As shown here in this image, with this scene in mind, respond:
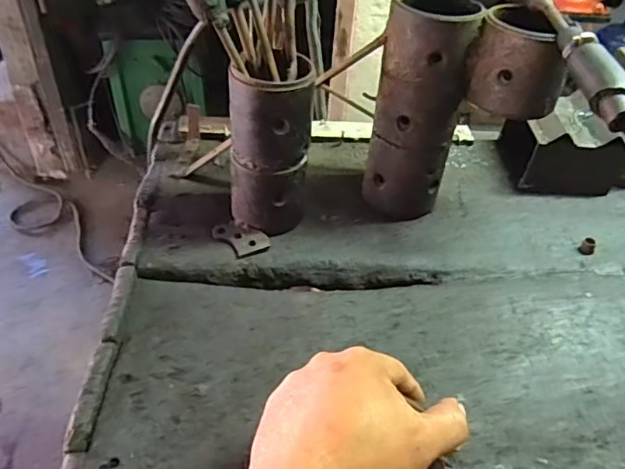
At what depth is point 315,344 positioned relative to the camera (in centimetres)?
49.6

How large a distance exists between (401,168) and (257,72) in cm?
18.2

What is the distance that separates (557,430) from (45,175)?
216.7 cm

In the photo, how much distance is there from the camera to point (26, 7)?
5.587 ft

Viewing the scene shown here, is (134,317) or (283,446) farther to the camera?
(134,317)

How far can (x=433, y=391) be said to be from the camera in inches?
18.35

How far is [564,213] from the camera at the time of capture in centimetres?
65.1

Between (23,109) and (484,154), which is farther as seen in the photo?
(23,109)

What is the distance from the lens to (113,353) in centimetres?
46.6

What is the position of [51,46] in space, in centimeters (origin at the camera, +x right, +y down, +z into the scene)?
(-88.3, -63.6, 186.8)

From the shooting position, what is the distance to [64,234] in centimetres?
190.9

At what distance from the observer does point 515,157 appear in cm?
69.7

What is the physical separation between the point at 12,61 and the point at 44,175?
0.472 metres

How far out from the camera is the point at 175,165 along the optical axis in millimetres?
665

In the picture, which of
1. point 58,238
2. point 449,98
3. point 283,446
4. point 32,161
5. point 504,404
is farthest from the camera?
point 32,161

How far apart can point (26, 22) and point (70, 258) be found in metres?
0.756

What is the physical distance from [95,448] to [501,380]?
34.0 cm

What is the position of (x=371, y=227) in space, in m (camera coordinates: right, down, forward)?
(0.068, -0.007, 0.612)

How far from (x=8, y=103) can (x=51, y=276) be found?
74.8cm

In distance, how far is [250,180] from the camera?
548 millimetres

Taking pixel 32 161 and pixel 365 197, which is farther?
pixel 32 161

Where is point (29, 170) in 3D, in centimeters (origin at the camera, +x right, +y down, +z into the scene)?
(-109.9, -24.9, 214.9)

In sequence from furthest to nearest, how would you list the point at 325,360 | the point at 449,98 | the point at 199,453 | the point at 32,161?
the point at 32,161 > the point at 449,98 > the point at 199,453 > the point at 325,360
